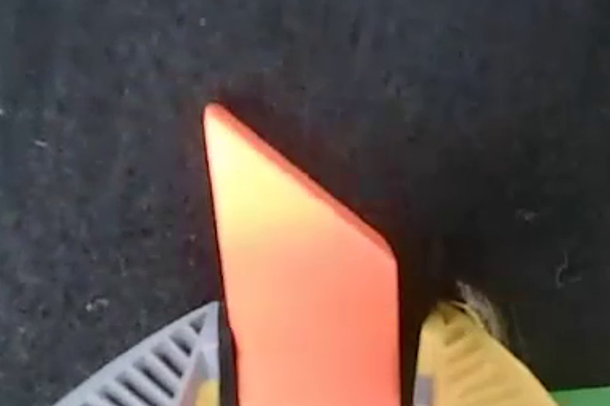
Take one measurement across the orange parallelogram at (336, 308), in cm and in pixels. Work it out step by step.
True size ≈ 2.5 cm
Endpoints: (230, 322), (397, 301)
Size in pixels = sqrt((397 - 230)^2 + (322 - 301)^2) = 168 px
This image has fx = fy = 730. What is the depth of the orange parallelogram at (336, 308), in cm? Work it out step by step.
Distance = focal length * true size / size in pixels = 730 * 2.5 / 168 = 10.9 cm
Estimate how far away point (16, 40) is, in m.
0.099
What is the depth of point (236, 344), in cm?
11.1
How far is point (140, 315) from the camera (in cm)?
11.3
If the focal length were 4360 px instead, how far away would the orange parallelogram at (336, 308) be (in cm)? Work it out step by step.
Distance = focal length * true size / size in pixels = 4360 * 2.5 / 168 = 64.9 cm
